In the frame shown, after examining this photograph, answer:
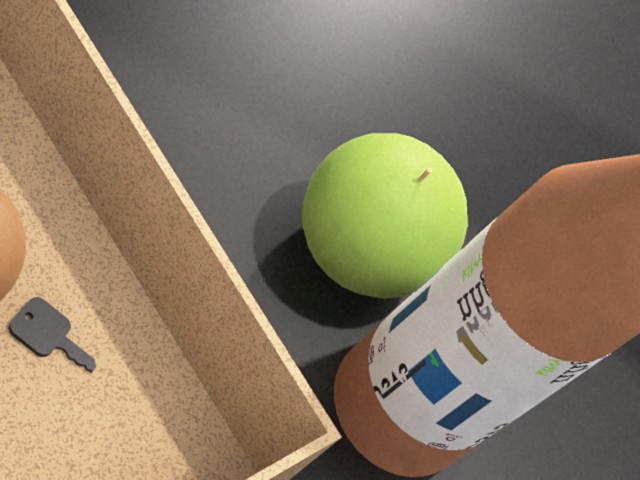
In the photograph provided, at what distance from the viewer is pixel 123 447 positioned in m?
0.746

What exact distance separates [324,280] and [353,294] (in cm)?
1.7

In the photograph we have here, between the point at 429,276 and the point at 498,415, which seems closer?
the point at 498,415

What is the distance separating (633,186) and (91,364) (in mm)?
270

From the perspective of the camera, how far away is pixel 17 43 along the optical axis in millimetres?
794

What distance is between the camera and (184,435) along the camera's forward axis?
76.2 centimetres

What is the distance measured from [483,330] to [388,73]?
0.264 meters

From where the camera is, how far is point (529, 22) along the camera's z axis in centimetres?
98.6

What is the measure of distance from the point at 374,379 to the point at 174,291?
0.103 metres

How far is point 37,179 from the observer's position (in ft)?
2.594

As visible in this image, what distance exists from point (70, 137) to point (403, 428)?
0.212 m

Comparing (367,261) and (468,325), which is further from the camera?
(367,261)

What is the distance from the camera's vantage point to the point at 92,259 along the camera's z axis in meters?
0.784

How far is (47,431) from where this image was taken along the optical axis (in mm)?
734

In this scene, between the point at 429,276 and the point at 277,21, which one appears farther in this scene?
the point at 277,21

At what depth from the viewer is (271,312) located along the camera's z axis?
2.678 ft

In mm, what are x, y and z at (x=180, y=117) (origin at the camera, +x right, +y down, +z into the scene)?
(-72, -64, 846)

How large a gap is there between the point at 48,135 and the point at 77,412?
0.145 metres

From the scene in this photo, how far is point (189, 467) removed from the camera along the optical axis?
75.6 cm

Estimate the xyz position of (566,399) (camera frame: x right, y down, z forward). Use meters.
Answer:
(0.131, 0.085, 0.870)

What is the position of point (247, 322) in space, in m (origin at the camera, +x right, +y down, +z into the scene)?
(-0.032, 0.037, 0.728)

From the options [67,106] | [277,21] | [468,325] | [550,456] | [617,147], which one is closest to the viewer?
[468,325]

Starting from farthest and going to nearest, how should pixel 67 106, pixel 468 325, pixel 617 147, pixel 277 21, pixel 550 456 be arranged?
pixel 617 147 → pixel 277 21 → pixel 550 456 → pixel 67 106 → pixel 468 325
